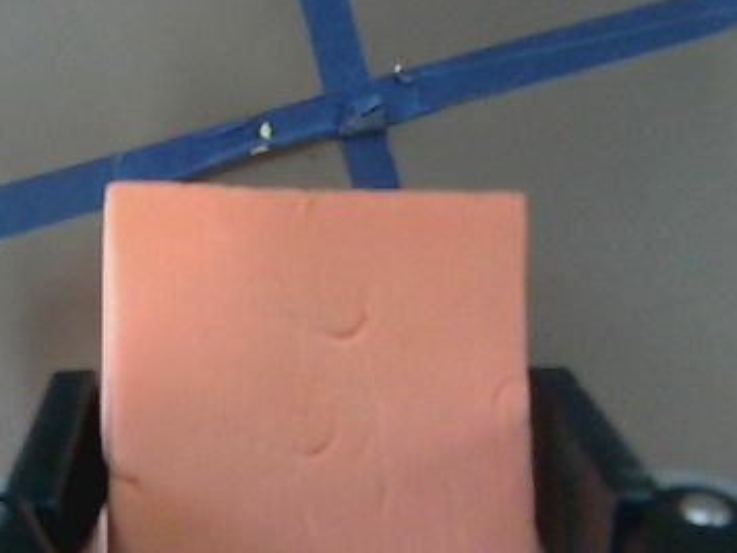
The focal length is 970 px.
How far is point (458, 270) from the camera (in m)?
0.138
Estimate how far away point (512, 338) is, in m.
0.139
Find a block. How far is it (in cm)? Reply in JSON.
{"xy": [315, 384], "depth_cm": 13.6}
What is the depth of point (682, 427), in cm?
20.4
